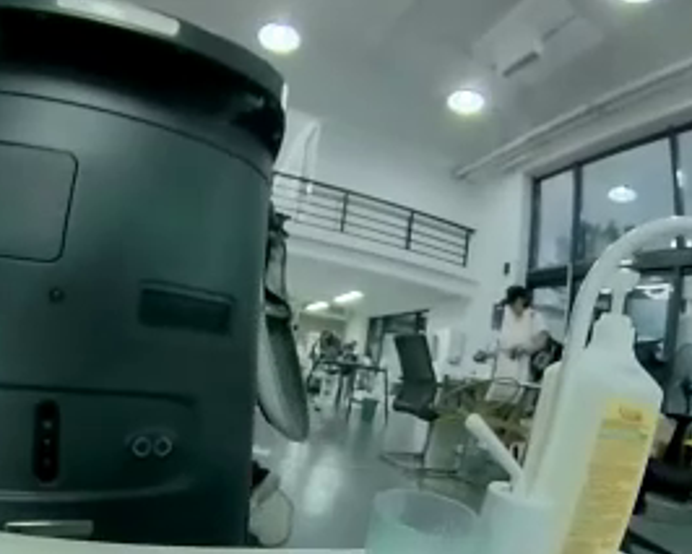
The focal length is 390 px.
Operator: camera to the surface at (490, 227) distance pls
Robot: Around 690.6 centimetres.
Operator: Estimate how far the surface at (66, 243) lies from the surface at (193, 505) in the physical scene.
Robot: Just about 33.9 centimetres.
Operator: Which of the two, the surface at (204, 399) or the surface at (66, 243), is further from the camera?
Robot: The surface at (204, 399) is farther.
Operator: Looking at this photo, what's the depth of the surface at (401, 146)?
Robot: 690.0 centimetres.
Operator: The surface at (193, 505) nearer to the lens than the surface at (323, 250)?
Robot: yes
